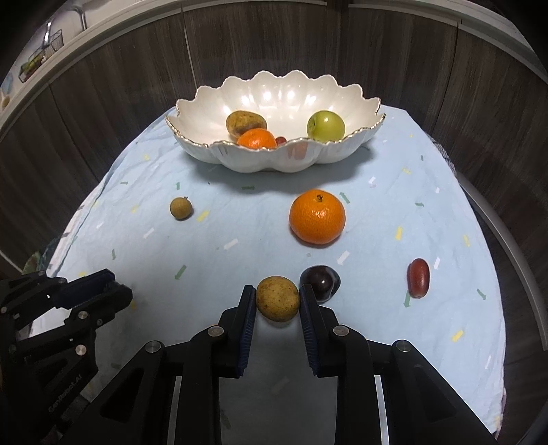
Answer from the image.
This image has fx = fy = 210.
The camera is separated from the surface at (326, 116) by 21.7 centimetres.
The camera sees the plum at (320, 279) at a depth of 13.5 centimetres.
The extra depth of the surface at (211, 166) over the surface at (356, 317) is 10.9 centimetres.
The surface at (239, 195) appears at a camera distance of 21.5 centimetres.
The camera depth at the surface at (354, 208) is 19.7 centimetres.
Between the surface at (244, 185) and the surface at (296, 321), the one that lies farther from the camera is the surface at (244, 185).
